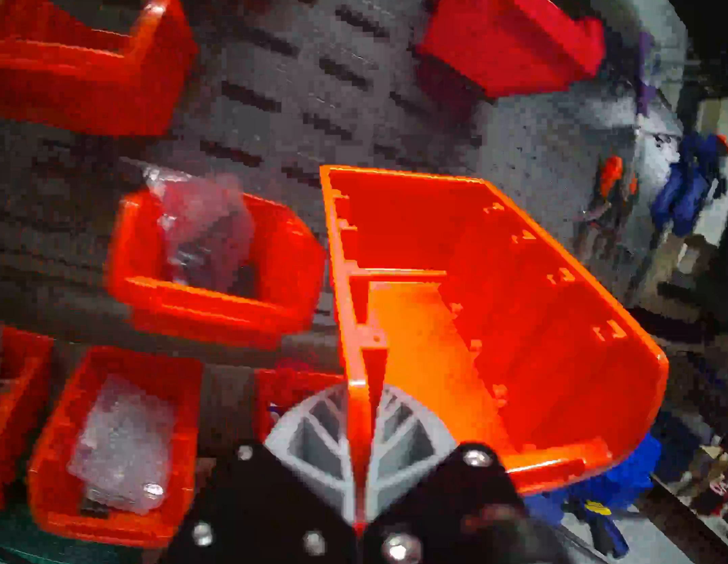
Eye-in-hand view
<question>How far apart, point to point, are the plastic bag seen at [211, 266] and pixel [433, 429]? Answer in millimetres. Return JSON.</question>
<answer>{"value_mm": 166}</answer>
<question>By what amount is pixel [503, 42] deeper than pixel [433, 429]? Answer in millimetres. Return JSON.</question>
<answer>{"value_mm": 147}</answer>
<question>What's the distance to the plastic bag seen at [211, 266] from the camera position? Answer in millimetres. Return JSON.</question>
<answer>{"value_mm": 198}</answer>
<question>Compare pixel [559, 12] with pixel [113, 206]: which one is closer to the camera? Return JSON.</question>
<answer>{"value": "pixel [559, 12]"}</answer>
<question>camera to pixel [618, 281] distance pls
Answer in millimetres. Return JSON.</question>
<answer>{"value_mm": 560}</answer>
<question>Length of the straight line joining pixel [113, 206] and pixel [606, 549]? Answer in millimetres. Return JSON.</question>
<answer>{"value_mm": 765}</answer>
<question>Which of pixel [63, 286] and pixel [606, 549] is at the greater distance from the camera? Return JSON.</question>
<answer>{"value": "pixel [606, 549]"}</answer>
